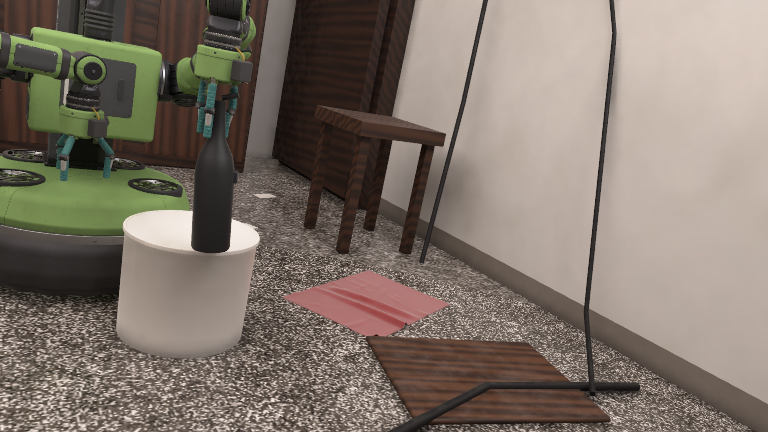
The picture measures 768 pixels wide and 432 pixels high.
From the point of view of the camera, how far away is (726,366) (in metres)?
1.49

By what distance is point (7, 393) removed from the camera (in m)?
1.01

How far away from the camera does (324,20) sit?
3.06 m

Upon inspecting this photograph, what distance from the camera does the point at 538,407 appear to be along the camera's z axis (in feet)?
4.28

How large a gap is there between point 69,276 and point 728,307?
1587mm

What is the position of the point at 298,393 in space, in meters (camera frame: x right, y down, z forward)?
(-0.172, 0.356, 1.192)

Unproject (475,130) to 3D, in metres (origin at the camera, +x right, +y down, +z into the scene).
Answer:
(0.354, -0.331, 2.297)

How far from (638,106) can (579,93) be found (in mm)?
221

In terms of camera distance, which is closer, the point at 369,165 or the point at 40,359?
the point at 40,359

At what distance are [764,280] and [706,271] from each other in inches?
5.47

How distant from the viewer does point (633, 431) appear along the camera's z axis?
4.312 feet

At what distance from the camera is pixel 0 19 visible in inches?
93.39

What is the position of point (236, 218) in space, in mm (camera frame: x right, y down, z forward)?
(-568, 10, 2288)

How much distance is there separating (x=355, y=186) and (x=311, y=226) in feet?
1.21

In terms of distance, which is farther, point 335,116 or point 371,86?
point 371,86

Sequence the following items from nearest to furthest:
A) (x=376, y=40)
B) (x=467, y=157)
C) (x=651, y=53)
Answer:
(x=651, y=53) < (x=467, y=157) < (x=376, y=40)

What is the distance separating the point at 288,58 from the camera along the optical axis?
3.42 metres

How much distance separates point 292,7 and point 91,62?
2.44m

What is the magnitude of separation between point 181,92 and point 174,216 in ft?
1.15

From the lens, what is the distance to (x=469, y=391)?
128.7 cm

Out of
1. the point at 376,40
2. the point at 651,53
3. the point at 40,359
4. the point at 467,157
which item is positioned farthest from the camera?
the point at 376,40

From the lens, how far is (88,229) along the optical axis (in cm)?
134.7

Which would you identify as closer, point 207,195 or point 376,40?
point 207,195
